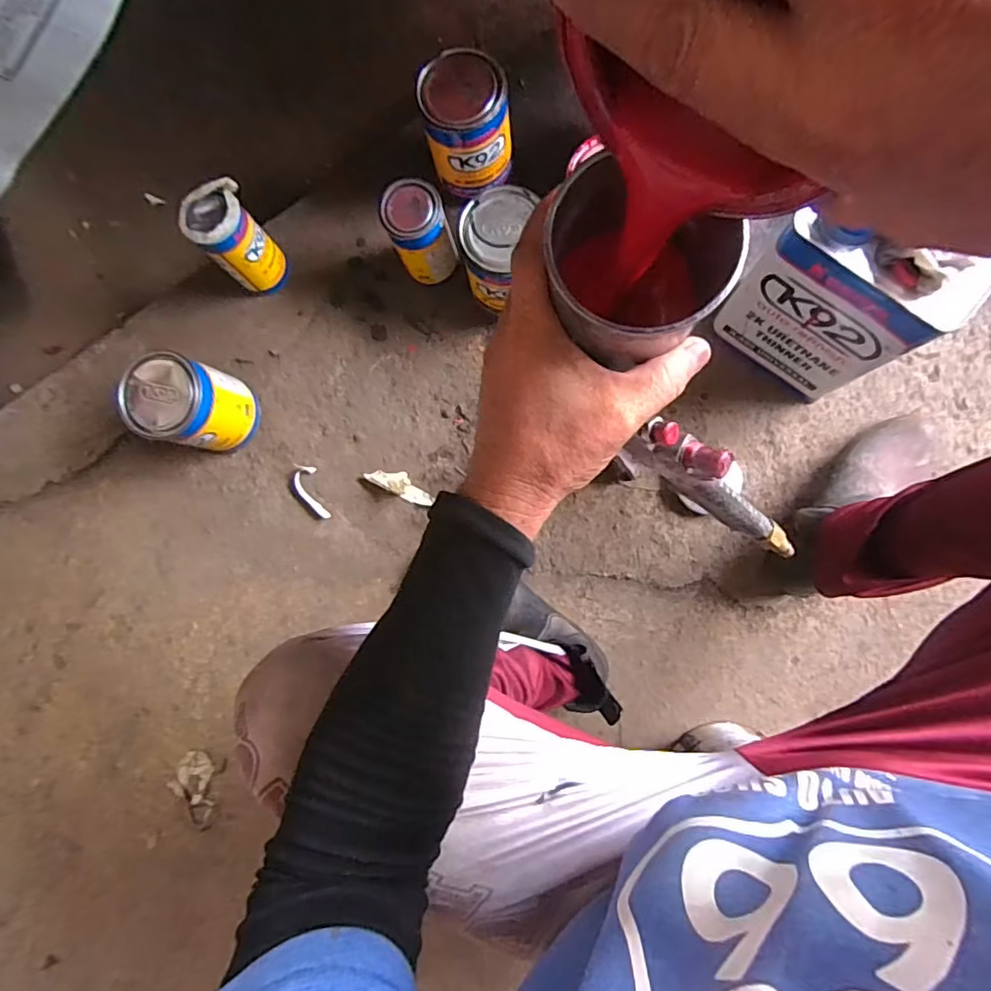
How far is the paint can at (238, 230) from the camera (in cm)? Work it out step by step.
Edge pixels: (196, 188), (267, 293)
Physical size ≈ 16.7 cm
Size in the image = √((267 - 196)² + (293 - 188)²) = 127 px
Focal length ≈ 560 px
Depth = focal length × physical size / size in the image = 560 × 16.7 / 127 = 73.6 cm
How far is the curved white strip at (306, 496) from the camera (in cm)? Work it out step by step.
Edge pixels: (300, 466), (317, 521)
Physical size ≈ 7.9 cm
Size in the image = √((317 - 300)² + (521 - 466)²) = 58 px
Depth = focal length × physical size / size in the image = 560 × 7.9 / 58 = 76.3 cm
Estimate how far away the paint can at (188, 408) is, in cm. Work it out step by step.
Edge pixels: (117, 387), (260, 416)
Physical size ≈ 18.9 cm
Size in the image = √((260 - 117)² + (416 - 387)²) = 146 px
Depth = focal length × physical size / size in the image = 560 × 18.9 / 146 = 72.5 cm
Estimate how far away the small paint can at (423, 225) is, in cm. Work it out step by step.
Edge pixels: (402, 178), (435, 285)
Physical size ≈ 14.1 cm
Size in the image = √((435 - 402)² + (285 - 178)²) = 112 px
Depth = focal length × physical size / size in the image = 560 × 14.1 / 112 = 70.5 cm
